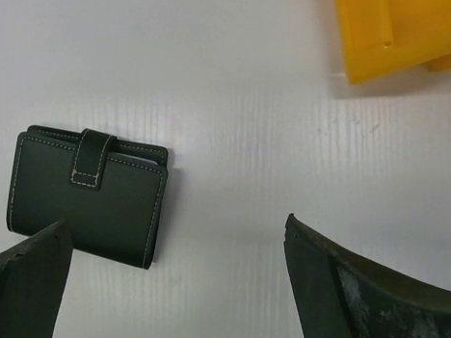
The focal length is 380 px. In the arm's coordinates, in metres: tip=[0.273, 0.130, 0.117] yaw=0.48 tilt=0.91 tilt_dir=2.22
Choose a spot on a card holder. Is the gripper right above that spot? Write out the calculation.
Card holder: pixel (90, 178)
Spot straight below the gripper: (216, 213)
Offset right in the picture ≈ -0.077 m
Offset up in the picture ≈ 0.023 m
Picture right, in the arm's axes = (cos(yaw), sin(yaw)) = (cos(0.48), sin(0.48)) = (0.887, 0.462)
Picture up, in the arm's axes = (-sin(yaw), cos(yaw)) = (-0.462, 0.887)
Move = offset right * picture right + offset up * picture up = -0.077 * (0.887, 0.462) + 0.023 * (-0.462, 0.887) = (-0.079, -0.015) m
New position = tip + move = (0.273, 0.130) + (-0.079, -0.015) = (0.194, 0.115) m
Distance to move = sqrt((-0.079)^2 + (-0.015)^2) = 0.080 m
Lined up (within 0.02 m)? 0.080 >= 0.02, so no
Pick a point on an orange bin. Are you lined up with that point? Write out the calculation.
Orange bin: pixel (415, 5)
Spot straight below the gripper: (216, 213)
Offset right in the picture ≈ 0.121 m
Offset up in the picture ≈ 0.122 m
Picture right, in the arm's axes = (cos(yaw), sin(yaw)) = (cos(0.48), sin(0.48)) = (0.887, 0.462)
Picture up, in the arm's axes = (-sin(yaw), cos(yaw)) = (-0.462, 0.887)
Move = offset right * picture right + offset up * picture up = 0.121 * (0.887, 0.462) + 0.122 * (-0.462, 0.887) = (0.051, 0.164) m
New position = tip + move = (0.273, 0.130) + (0.051, 0.164) = (0.324, 0.294) m
Distance to move = sqrt(0.051^2 + 0.164^2) = 0.172 m
Lined up (within 0.02 m)? 0.172 >= 0.02, so no
